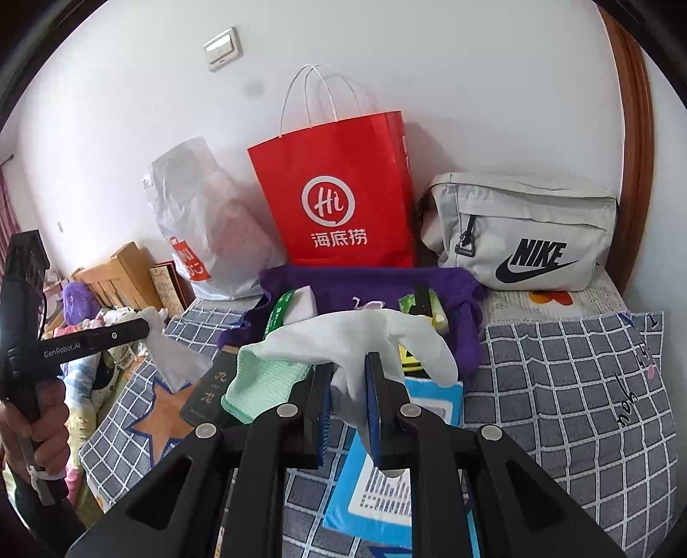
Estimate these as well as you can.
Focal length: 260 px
Question: Where along the depth axis is the dark green booklet @ (210, 390), counting from the camera in m?
Answer: 0.268 m

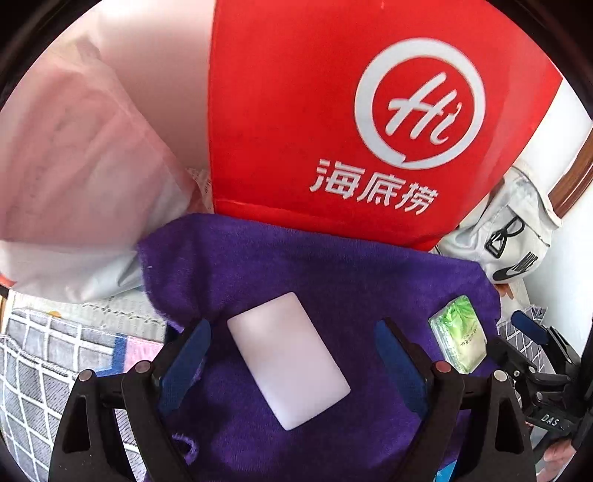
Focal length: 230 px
Question: Where along the depth axis is the white block @ (288, 359), counting from the camera in m?
Answer: 0.128 m

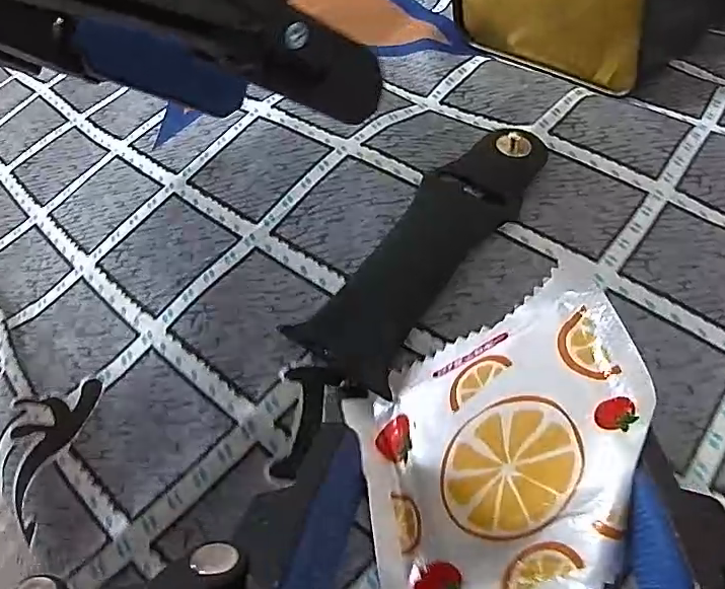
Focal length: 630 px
Question: Where along the depth axis is the fruit-print sachet @ (509, 473), counting from the camera in m?
Answer: 0.106 m

